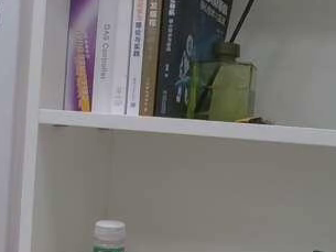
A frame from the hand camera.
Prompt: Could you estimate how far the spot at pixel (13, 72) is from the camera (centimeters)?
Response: 85.9 cm

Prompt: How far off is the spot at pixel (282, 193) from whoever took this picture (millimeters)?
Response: 706 mm

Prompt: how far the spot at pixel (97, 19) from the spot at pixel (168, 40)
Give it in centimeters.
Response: 11.0 cm

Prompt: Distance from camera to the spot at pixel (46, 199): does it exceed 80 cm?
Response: no

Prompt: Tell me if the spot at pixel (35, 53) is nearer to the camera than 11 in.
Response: no

